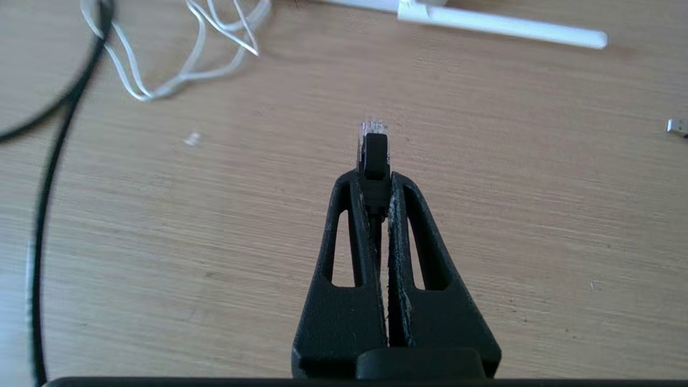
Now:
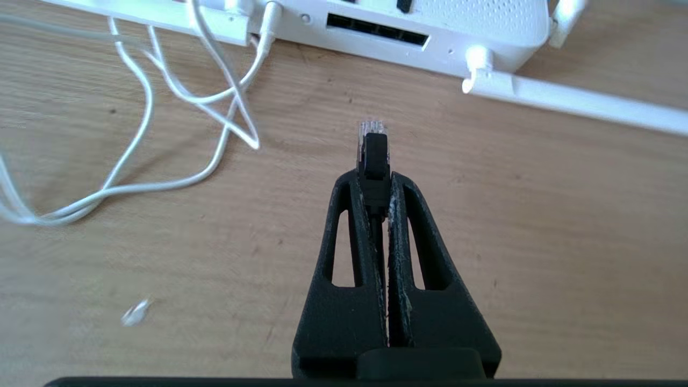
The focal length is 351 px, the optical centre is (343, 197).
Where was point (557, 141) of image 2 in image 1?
[473, 56]
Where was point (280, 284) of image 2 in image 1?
[268, 131]
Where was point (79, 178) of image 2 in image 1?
[164, 73]
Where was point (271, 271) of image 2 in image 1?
[264, 125]
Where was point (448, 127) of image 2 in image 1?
[390, 46]
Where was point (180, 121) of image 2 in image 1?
[219, 44]
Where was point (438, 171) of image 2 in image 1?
[378, 74]
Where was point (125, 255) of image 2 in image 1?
[186, 113]
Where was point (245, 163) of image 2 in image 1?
[255, 67]
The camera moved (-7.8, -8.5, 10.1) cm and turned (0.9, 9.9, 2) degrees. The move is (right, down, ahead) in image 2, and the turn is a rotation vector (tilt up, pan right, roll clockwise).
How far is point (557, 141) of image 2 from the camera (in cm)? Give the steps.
Match in image 1: (473, 56)
Lens distortion: small
Corrected for the turn = (473, 56) rotated by (-0.9, -9.9, -2) degrees = (402, 65)
Parallax in x = 402 - 557 = -155 px
Pixels from centre = 402 - 343 = 59 px
Depth = (focal length * move right - pixels from centre * move ahead) / parallax = (351 * (-7.8) - 59 * 10.1) / (-155) = (-2737.8 - 595.9) / (-155) = -3333.7 / (-155) = 21.5 cm
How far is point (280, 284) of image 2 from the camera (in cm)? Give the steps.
Match in image 1: (268, 131)
Lens distortion: small
Corrected for the turn = (268, 131) rotated by (-0.9, -9.9, -2) degrees = (199, 137)
Parallax in y = 137 - 284 = -147 px
Pixels from centre = 137 - 197 = -60 px
Depth = (focal length * move down - pixels from centre * move ahead) / parallax = (351 * (-8.5) - (-60) * 10.1) / (-147) = (-2983.5 - (-606)) / (-147) = -2377.5 / (-147) = 16.2 cm
